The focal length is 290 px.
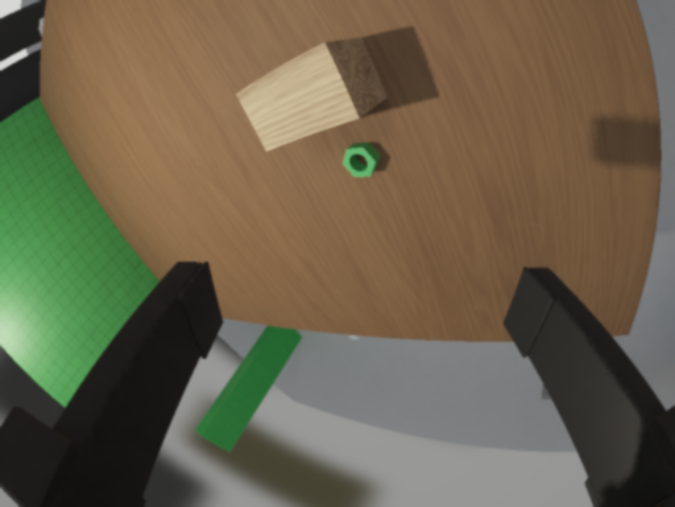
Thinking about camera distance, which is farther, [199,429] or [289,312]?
[199,429]

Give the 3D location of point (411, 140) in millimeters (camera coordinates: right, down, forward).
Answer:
(57, -87, 208)

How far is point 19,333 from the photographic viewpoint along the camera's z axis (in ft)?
1.44

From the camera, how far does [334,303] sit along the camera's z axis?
0.42m

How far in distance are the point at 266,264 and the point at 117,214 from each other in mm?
563

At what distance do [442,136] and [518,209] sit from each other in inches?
3.35

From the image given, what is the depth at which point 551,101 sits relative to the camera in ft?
0.45

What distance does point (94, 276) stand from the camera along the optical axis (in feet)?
2.17

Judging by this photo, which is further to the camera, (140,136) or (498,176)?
(140,136)

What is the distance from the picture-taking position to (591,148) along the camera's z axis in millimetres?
140

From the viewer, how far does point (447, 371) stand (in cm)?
211.6

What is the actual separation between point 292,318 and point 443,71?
0.46m

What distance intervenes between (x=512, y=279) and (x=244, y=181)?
310mm

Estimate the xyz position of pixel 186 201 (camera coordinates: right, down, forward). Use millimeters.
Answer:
(-241, -83, 418)

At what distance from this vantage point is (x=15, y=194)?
0.45 metres

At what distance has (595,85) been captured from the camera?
0.11 m

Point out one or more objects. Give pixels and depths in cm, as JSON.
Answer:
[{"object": "block", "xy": [313, 93], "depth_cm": 15.8}, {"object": "nut", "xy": [359, 167], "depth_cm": 23.9}]

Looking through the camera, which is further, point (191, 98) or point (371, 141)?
point (191, 98)
